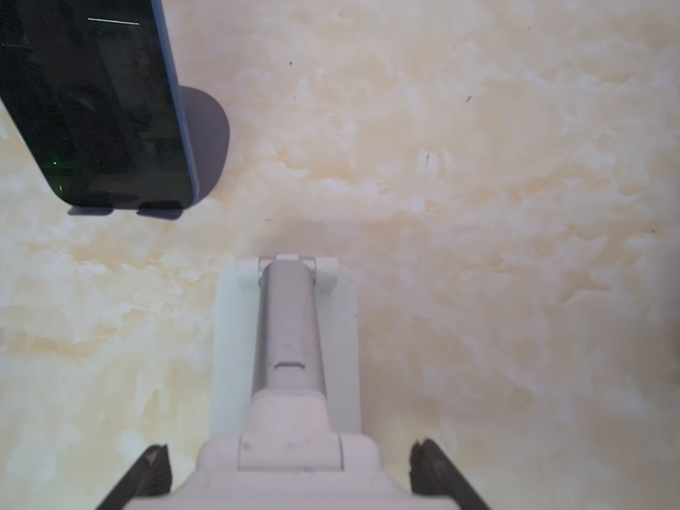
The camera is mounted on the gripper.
Estimate how far from the lens the white stand seen at (290, 330) is. Answer in a sentence.
=> It's about 112 mm away.
How far away does the spot at (495, 42) sit from the point where this was shot? Tell me briefly.
=> Maybe 245 mm.
How much distance lies between the spot at (495, 42) and the white stand seen at (290, 330), point to point? Tell me briefly.
=> Just about 230 mm.
how far is it the spot at (98, 375) to the spot at (569, 53)
Tell me briefly.
=> Looks like 333 mm.
